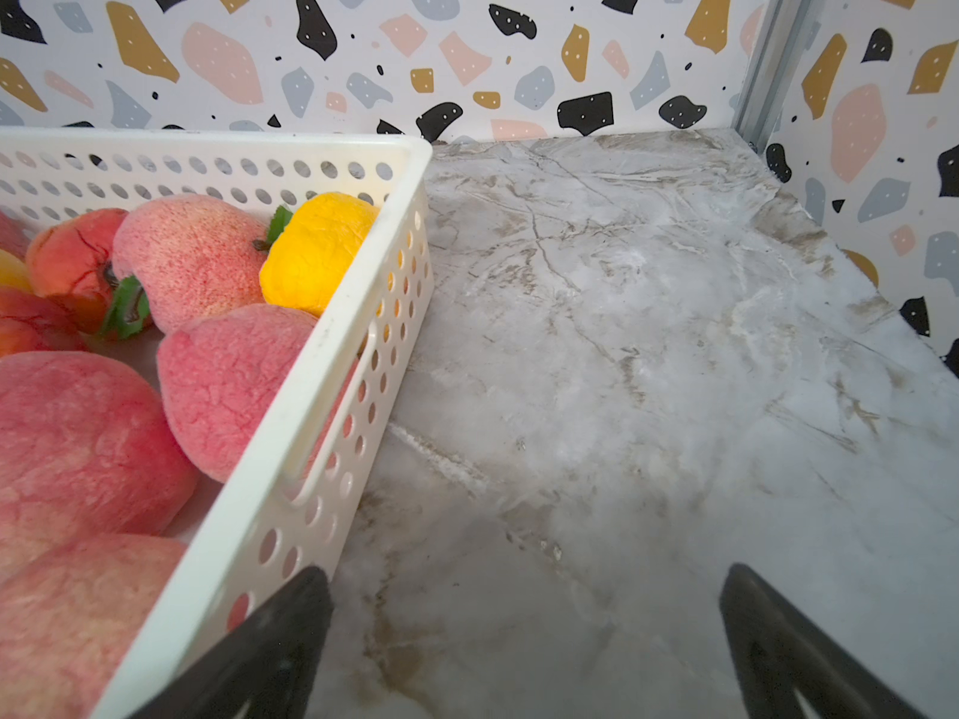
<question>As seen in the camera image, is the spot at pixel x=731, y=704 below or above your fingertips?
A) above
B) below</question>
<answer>B)</answer>
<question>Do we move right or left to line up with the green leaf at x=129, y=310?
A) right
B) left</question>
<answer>B)</answer>
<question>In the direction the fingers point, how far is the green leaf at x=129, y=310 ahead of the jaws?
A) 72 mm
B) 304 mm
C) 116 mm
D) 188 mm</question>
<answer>C)</answer>
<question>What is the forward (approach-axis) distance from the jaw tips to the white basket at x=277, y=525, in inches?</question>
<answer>0.4 in</answer>
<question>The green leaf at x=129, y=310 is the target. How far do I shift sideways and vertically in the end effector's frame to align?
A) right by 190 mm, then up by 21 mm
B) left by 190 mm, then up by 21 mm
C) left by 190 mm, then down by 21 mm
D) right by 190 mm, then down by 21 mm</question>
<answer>B)</answer>
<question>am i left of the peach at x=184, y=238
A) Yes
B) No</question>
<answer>B)</answer>
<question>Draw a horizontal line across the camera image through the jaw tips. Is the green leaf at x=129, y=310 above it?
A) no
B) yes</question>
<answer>B)</answer>
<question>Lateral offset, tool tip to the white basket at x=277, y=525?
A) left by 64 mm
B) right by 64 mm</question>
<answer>A)</answer>
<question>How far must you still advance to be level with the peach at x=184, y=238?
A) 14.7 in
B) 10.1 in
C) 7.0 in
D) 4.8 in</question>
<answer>D)</answer>
